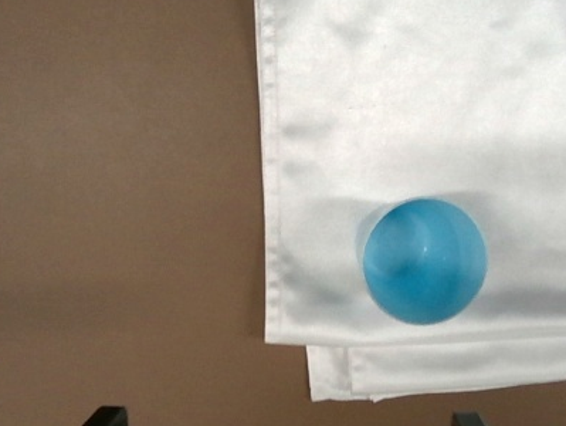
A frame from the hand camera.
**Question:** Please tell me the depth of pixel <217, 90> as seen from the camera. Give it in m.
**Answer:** About 0.392 m from the camera.

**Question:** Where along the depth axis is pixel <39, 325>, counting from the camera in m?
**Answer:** Maybe 0.413 m.

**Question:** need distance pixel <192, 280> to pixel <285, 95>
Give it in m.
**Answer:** Close to 0.149 m.

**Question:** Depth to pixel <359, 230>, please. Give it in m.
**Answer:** 0.395 m.

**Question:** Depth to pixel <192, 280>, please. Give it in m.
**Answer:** I'd say 0.407 m.

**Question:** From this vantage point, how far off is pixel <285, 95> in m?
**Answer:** 0.388 m or so.

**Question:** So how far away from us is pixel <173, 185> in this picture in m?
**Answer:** The depth is 0.400 m.

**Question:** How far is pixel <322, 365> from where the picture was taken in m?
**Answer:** Pixel <322, 365> sits about 0.408 m away.

